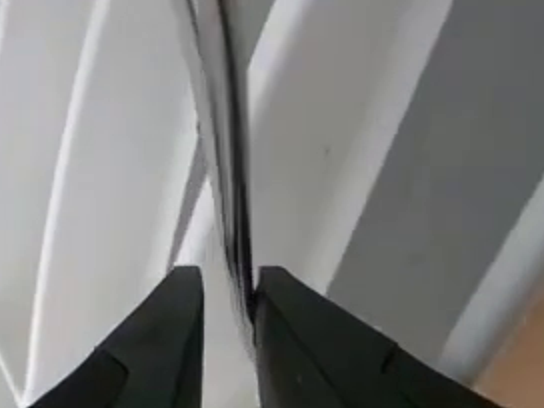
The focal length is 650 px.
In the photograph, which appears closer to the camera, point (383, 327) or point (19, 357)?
point (383, 327)

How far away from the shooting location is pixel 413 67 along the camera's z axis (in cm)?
11.5

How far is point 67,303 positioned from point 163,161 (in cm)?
6.2

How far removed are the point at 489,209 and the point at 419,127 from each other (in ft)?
0.059

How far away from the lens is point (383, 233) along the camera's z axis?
0.426 ft

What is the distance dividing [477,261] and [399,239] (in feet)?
0.049

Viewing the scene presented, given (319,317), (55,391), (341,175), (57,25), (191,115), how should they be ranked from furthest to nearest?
(57,25) > (191,115) > (341,175) > (319,317) > (55,391)

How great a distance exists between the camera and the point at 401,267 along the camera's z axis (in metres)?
0.129

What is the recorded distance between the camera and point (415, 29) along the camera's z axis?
0.372 feet

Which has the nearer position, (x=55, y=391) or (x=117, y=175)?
(x=55, y=391)

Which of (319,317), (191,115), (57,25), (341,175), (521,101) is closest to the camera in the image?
(319,317)

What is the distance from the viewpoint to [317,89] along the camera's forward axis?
12.5 cm

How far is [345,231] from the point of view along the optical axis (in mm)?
135

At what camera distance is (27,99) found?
0.735ft

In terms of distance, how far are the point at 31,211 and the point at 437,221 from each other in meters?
0.182

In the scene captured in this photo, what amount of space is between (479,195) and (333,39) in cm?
3.7

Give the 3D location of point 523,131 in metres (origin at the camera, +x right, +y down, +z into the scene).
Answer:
(0.038, -0.011, 0.106)

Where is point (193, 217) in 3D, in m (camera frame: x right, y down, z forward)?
(-0.024, 0.004, 0.192)

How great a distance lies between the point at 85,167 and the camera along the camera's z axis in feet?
0.624

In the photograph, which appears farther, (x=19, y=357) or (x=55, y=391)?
(x=19, y=357)

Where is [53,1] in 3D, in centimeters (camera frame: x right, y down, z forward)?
(-7.3, -6.8, 20.6)

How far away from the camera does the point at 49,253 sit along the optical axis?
0.665 feet
